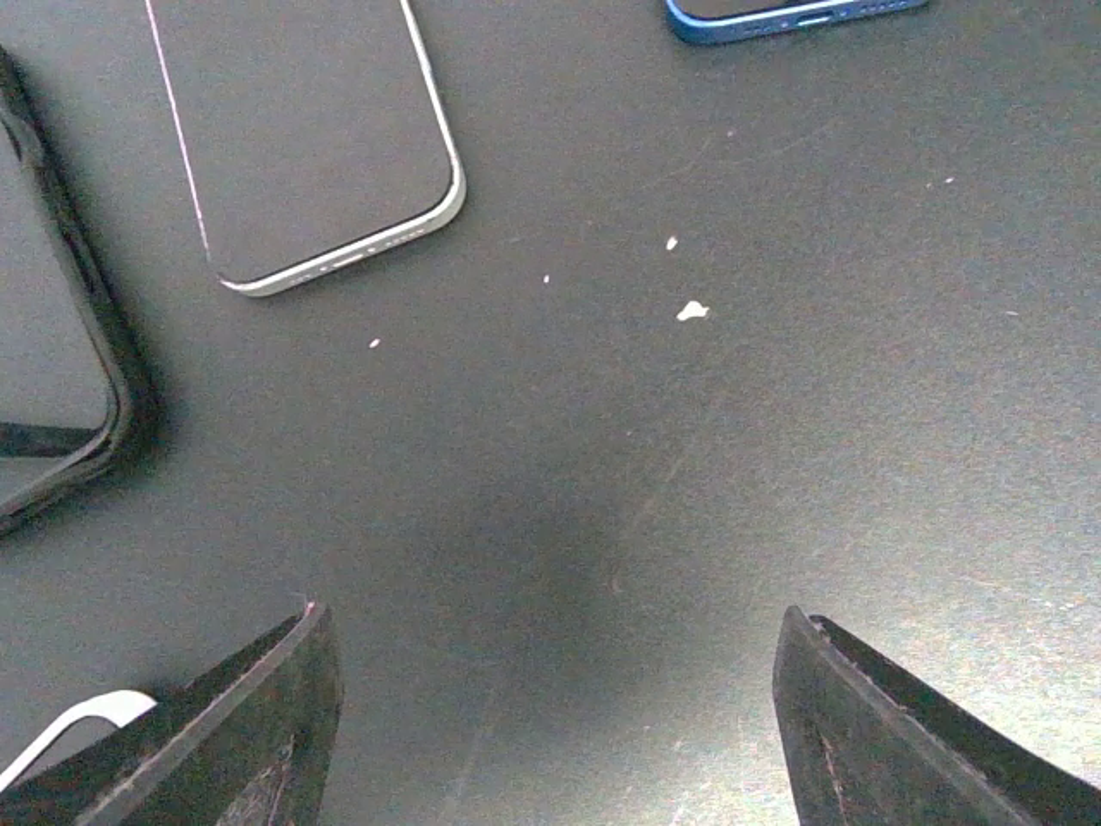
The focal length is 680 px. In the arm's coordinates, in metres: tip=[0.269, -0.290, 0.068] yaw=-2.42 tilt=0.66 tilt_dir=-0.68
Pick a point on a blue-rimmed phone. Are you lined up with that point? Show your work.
Blue-rimmed phone: pixel (701, 24)
Going straight down, the gripper lands at: (592, 616)
Error right in the picture ~ 0.029 m
Error up in the picture ~ 0.142 m
Picture right, in the arm's axes = (cos(yaw), sin(yaw)) = (cos(-2.42), sin(-2.42)) = (-0.751, -0.661)
Picture up, in the arm's axes = (-sin(yaw), cos(yaw)) = (0.661, -0.751)
Move = error right * picture right + error up * picture up = 0.029 * (-0.751, -0.661) + 0.142 * (0.661, -0.751) = (0.072, -0.126) m
New position = tip + move = (0.269, -0.290) + (0.072, -0.126) = (0.341, -0.416) m
Length of the move = sqrt(0.072**2 + (-0.126)**2) = 0.145 m
Lined up (within 0.02 m)? 0.145 >= 0.02, so no
